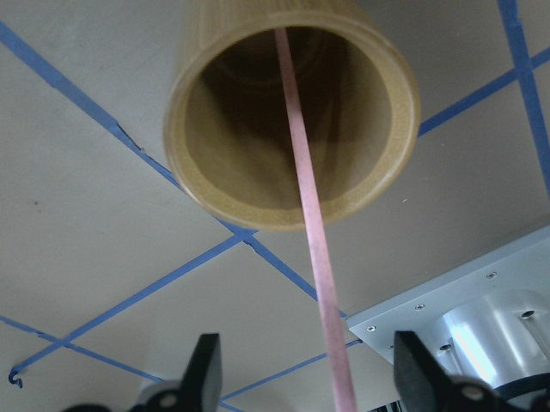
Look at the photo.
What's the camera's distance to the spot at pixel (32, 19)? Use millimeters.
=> 208 mm.
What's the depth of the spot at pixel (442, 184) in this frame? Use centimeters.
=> 32.8 cm.
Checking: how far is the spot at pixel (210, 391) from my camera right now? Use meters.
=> 0.132 m.
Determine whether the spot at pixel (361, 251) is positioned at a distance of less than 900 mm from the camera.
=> Yes.
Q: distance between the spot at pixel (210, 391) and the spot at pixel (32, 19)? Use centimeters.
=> 20.7 cm.
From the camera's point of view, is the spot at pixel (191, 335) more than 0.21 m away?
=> Yes.
